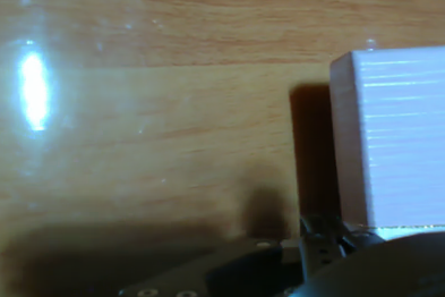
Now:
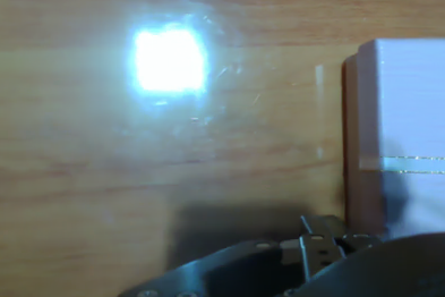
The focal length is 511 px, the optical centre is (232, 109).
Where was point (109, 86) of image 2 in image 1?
[3, 131]
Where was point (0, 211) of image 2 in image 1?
out of view
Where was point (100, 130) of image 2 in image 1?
out of view
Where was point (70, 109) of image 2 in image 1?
out of view
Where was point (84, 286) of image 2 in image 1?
out of view
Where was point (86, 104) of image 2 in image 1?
out of view
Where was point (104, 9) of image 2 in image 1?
out of view
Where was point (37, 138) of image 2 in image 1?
out of view
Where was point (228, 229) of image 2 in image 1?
out of view
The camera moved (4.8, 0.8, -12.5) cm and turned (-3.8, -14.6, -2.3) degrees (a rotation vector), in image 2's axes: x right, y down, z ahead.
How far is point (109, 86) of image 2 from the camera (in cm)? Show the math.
In image 1: (3, 131)
Lens distortion: small
Without the rotation = (3, 131) rotated by (3.8, 14.6, 2.3) degrees = (146, 91)
Shift in x = 146 − 109 = 37 px
Pixels from centre = 146 − 232 = -86 px
Depth = (focal length × move right − pixels from centre × move ahead) / shift = (511 × 4.8 − (-86) × (-12.5)) / 37 = (2452.8 − 1075) / 37 = 1377.8 / 37 = 37.2 cm
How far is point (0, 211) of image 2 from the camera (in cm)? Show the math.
In image 1: out of view, so can't triangulate
Depth ≈ 35.9 cm
